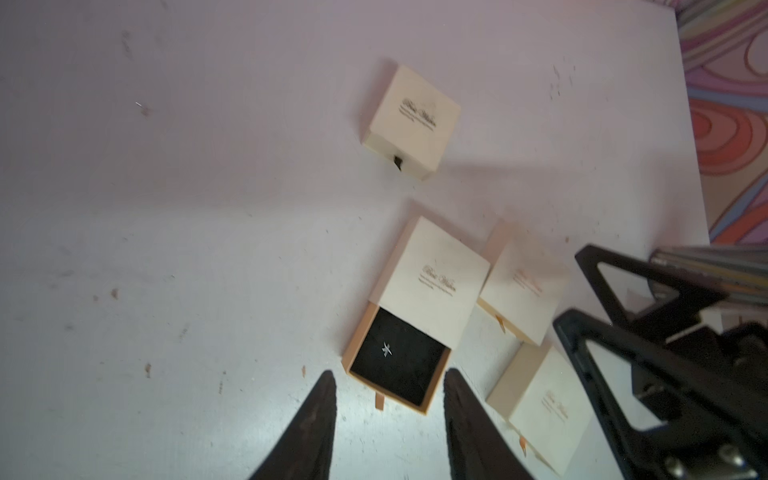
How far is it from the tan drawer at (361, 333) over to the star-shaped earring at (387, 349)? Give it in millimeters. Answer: 29 mm
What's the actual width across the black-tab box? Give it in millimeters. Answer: 78 mm
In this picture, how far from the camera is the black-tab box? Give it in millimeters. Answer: 270 mm
